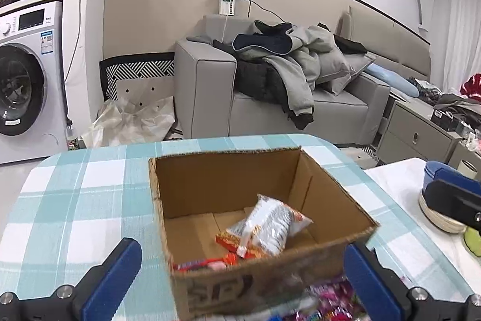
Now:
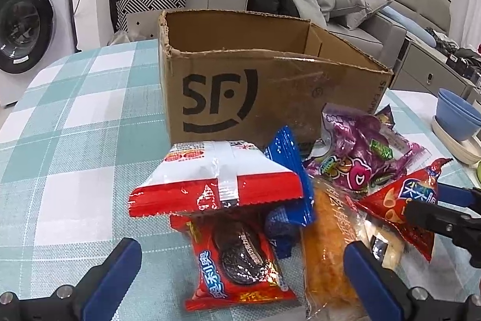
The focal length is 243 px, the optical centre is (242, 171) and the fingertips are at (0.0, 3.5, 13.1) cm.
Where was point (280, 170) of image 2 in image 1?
out of view
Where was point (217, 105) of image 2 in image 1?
[217, 296]
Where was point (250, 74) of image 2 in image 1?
[246, 277]
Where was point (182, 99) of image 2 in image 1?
[186, 297]
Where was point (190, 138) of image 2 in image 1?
[195, 315]
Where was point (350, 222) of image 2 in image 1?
out of view
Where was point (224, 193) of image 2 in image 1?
out of view
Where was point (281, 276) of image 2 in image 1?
out of view
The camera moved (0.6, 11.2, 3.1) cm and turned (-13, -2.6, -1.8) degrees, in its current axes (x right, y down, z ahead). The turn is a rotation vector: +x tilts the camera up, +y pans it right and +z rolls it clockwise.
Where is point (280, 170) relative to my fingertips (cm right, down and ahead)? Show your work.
In image 1: out of view, so can't triangulate
Estimated depth ≈ 12.9 cm
Right of the camera = (x − centre x) × depth / focal length = (280 − 242) × 12.9 / 243 = 2.0 cm
Down from the camera = (y − centre y) × depth / focal length = (170 − 171) × 12.9 / 243 = -0.1 cm
From the fingertips = (right, down, depth) − fingertips = (2.0, -0.1, 12.9) − (0.0, 3.5, 13.1) = (2.0, -3.6, -0.2) cm
Between the fingers? no
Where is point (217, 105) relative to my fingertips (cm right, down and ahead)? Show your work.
In image 1: (217, 296)
Lens distortion: too large to triangulate
Estimated depth ≈ 17.1 cm
Right of the camera ≈ -1.8 cm
Down from the camera ≈ -4.8 cm
From the fingertips = (right, down, depth) − fingertips = (-1.8, -4.8, 17.1) − (0.0, 3.5, 13.1) = (-1.8, -8.3, 4.0) cm
Between the fingers? no
